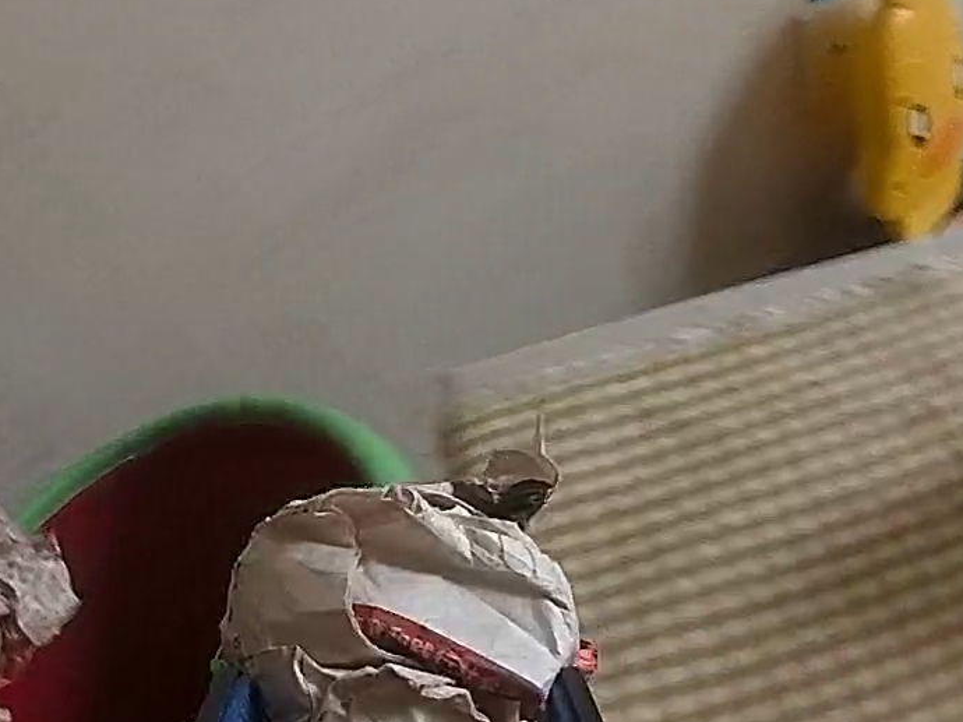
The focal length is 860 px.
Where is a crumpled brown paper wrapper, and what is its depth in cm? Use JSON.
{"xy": [397, 676], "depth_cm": 11.1}
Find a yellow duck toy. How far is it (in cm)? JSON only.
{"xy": [891, 101], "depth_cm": 51.6}
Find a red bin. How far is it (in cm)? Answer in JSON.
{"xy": [173, 577], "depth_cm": 44.1}
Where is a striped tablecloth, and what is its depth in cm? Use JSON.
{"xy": [815, 550], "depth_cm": 26.9}
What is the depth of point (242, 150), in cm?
44.3
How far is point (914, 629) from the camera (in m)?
0.24
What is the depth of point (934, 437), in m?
0.27
